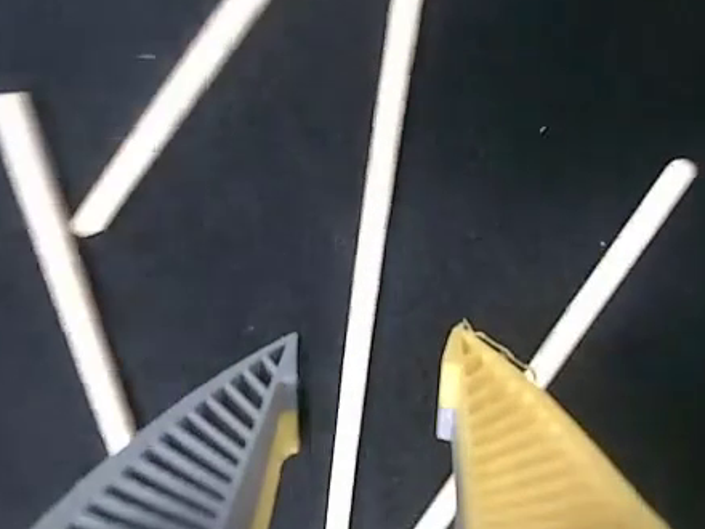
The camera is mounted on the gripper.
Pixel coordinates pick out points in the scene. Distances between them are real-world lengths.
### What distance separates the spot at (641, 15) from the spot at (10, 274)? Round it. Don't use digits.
sixteen centimetres

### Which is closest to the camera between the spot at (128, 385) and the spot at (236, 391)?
the spot at (236, 391)

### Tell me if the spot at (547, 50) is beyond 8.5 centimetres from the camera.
yes

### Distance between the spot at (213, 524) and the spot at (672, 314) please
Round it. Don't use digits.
twelve centimetres

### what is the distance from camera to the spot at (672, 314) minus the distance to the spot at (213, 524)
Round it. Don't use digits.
eight centimetres

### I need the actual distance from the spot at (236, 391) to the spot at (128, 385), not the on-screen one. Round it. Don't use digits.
eight centimetres

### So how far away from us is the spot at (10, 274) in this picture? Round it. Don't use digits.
eighteen centimetres

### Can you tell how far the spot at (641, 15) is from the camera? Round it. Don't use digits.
fifteen centimetres

